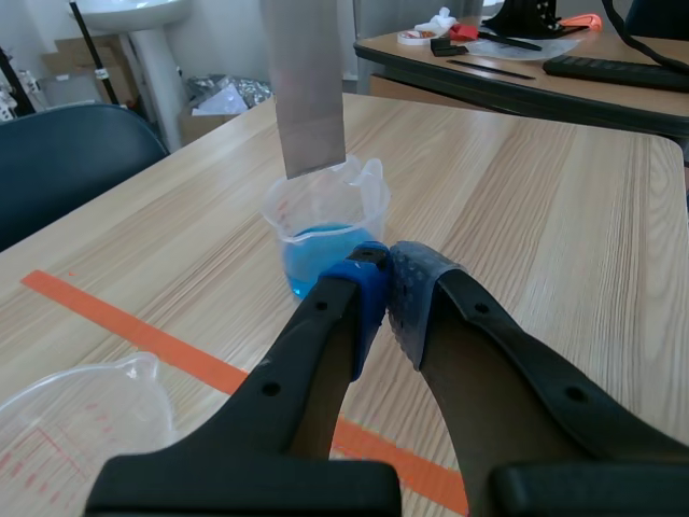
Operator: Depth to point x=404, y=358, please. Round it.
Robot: Roughly 30 cm from the viewpoint.
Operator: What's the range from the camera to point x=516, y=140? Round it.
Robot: Roughly 55 cm.
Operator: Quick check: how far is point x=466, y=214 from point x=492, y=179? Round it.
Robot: Straight line: 8 cm.
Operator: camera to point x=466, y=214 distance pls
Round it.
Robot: About 43 cm from the camera.
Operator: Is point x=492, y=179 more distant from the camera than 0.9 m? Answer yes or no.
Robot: no
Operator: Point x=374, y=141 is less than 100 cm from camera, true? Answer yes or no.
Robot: yes
